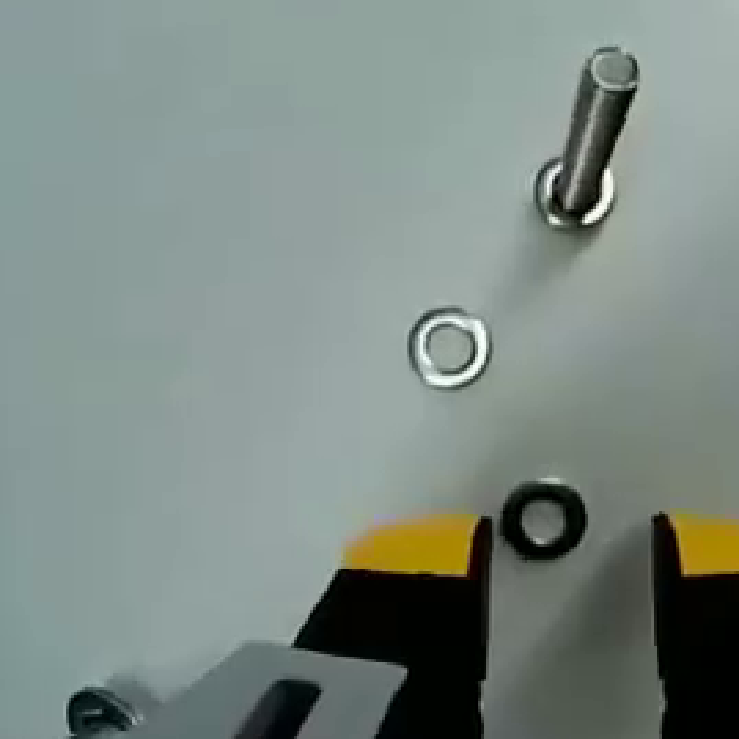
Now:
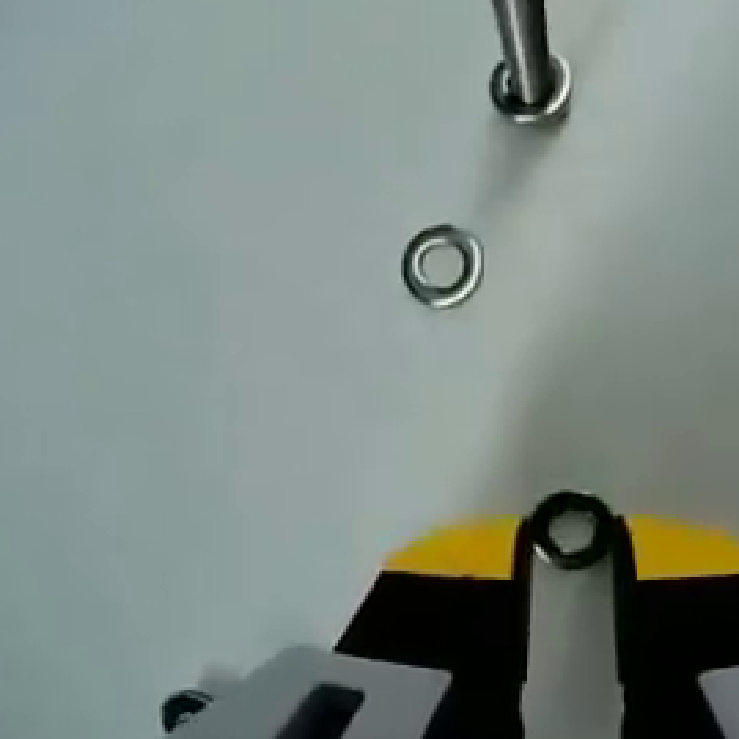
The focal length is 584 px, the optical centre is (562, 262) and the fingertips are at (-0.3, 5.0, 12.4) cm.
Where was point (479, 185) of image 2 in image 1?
[501, 273]
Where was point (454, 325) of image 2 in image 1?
[449, 406]
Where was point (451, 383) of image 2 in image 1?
[434, 462]
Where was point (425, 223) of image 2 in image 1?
[439, 302]
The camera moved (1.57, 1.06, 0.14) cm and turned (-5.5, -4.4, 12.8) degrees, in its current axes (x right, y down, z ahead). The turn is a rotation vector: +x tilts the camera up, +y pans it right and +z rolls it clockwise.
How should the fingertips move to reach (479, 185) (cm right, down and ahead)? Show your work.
Same point in image 1: (501, 273)
Lens distortion: small
With the camera's turn undone = (501, 273) rotated by (5.5, 4.4, -12.8) degrees = (543, 226)
Shift in x = 543 - 479 = 64 px
Pixels from centre = 543 - 562 = -19 px
Depth = (focal length · move right - pixels from centre · move ahead) / shift = (584 · 1.57 - (-19) · 0.14) / 64 = (916.88 - (-2.66)) / 64 = 919.54 / 64 = 14.4 cm
Right of the camera = (x - centre x) · depth / focal length = (479 - 562) · 14.4 / 584 = -2.0 cm
Down from the camera = (y - centre y) · depth / focal length = (185 - 262) · 14.4 / 584 = -1.9 cm
From the fingertips = (right, down, depth) - fingertips = (-2.0, -1.9, 14.4) - (-0.3, 5.0, 12.4) = (-1.7, -6.9, 2.0) cm
If I closed now, would that point be between the fingertips? no
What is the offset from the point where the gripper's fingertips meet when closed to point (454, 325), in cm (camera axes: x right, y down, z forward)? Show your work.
Same point in image 1: (449, 406)
Lens distortion: small
With the camera's turn undone = (449, 406) rotated by (5.5, 4.4, -12.8) degrees = (524, 363)
Shift in x = 524 - 454 = 70 px
Pixels from centre = 524 - 562 = -38 px
Depth = (focal length · move right - pixels from centre · move ahead) / shift = (584 · 1.57 - (-38) · 0.14) / 70 = (916.88 - (-5.32)) / 70 = 922.2 / 70 = 13.2 cm
Right of the camera = (x - centre x) · depth / focal length = (454 - 562) · 13.2 / 584 = -2.4 cm
Down from the camera = (y - centre y) · depth / focal length = (325 - 262) · 13.2 / 584 = 1.4 cm
From the fingertips = (right, down, depth) - fingertips = (-2.4, 1.4, 13.2) - (-0.3, 5.0, 12.4) = (-2.1, -3.6, 0.8) cm
If I closed now, would that point be between the fingertips? no
